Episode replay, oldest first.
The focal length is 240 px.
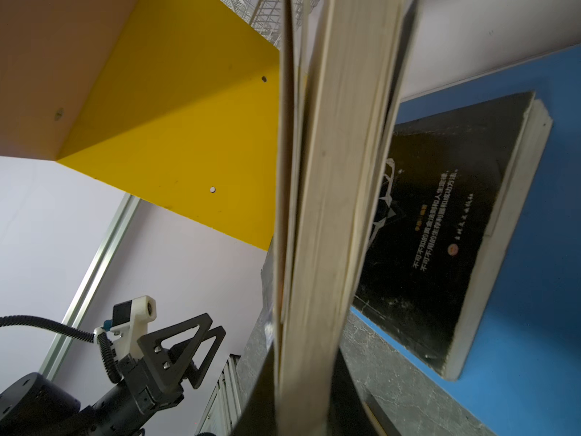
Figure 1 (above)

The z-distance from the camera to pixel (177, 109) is 24.4 centimeters.
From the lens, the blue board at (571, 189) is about 11.2 centimeters away.
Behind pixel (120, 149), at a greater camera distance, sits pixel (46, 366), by 31.5 centimeters.
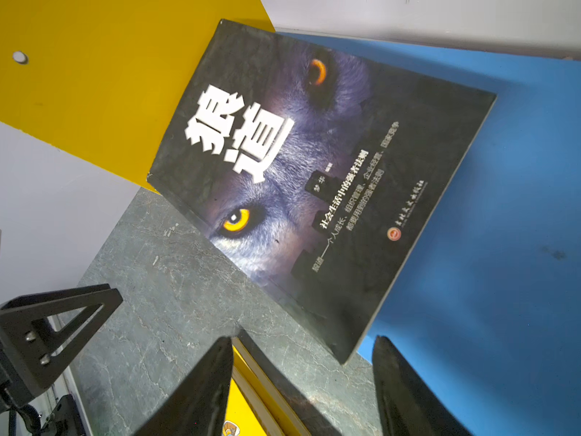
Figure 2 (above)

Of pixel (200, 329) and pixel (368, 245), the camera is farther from pixel (200, 329).
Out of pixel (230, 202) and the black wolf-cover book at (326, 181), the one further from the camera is pixel (230, 202).
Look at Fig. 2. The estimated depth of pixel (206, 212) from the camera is 18.2 centimeters.
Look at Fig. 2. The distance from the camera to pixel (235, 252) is 16.5 centimeters.
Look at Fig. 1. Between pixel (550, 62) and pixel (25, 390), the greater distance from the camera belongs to pixel (25, 390).
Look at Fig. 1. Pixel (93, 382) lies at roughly 61.2 centimeters from the camera.
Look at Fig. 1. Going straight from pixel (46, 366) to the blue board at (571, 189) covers 83.6 centimeters.
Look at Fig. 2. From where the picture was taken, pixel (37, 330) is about 24.8 centimeters away.
